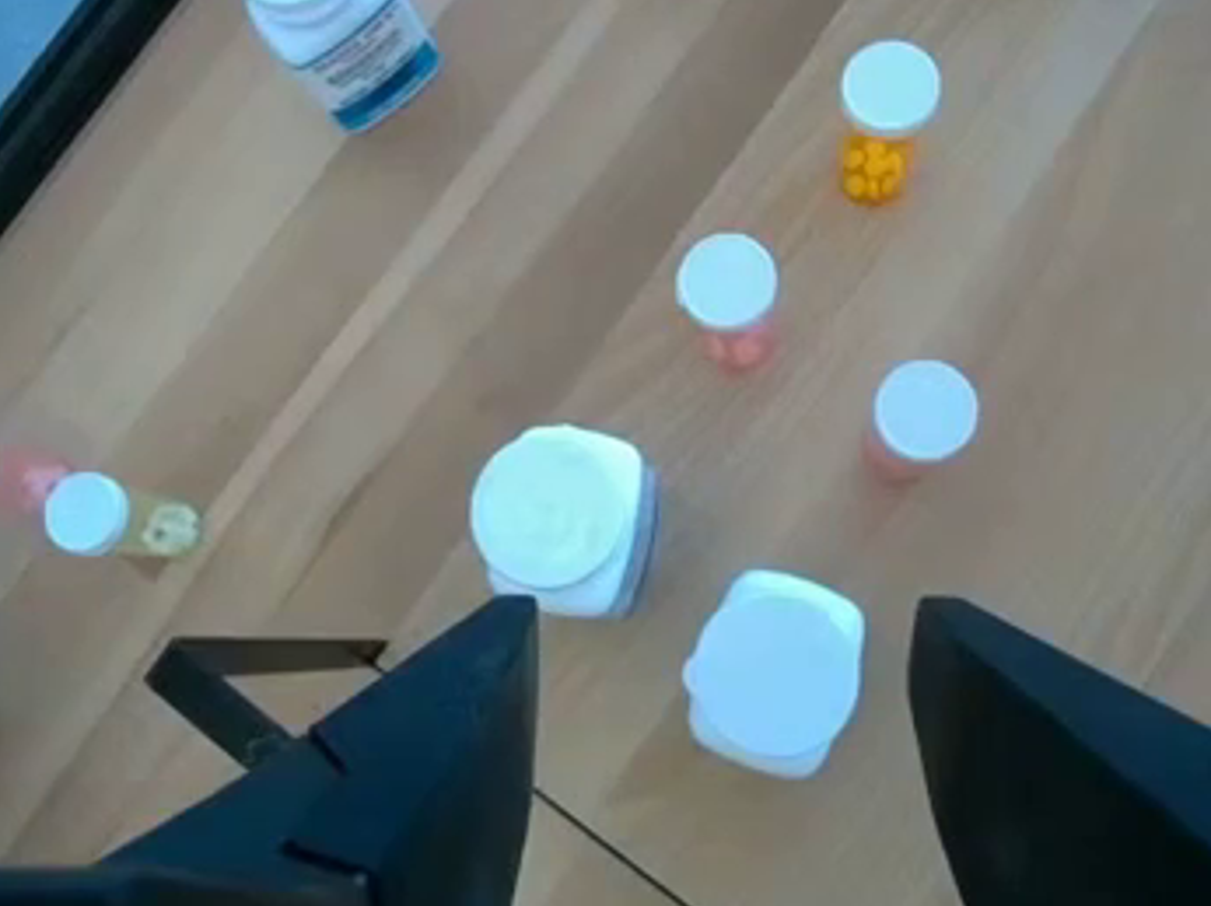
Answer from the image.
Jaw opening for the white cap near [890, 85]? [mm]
Approx. 27 mm
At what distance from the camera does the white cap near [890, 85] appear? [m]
Approx. 0.313 m
